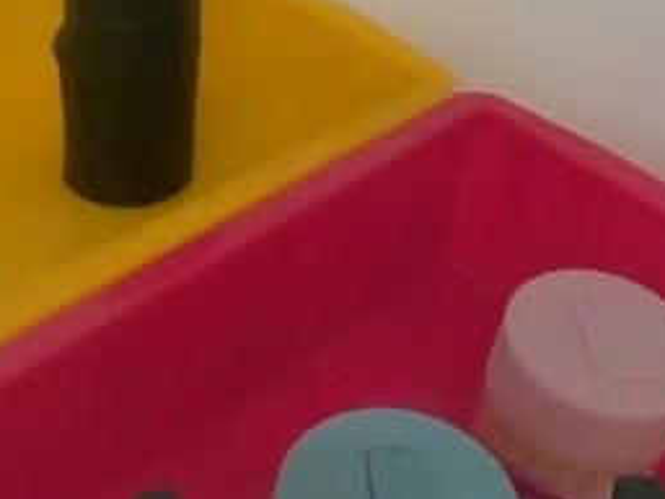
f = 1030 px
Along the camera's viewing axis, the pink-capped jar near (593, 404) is 22.9cm out.
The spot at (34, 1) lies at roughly 39.9cm from the camera.
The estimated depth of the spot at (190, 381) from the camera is 28.8cm.
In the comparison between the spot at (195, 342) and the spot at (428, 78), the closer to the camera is the spot at (195, 342).
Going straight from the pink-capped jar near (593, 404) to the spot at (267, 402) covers 12.2cm.
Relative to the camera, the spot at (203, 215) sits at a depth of 28.0cm.
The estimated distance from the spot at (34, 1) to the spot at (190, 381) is 18.9cm.
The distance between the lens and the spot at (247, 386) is 31.4cm.
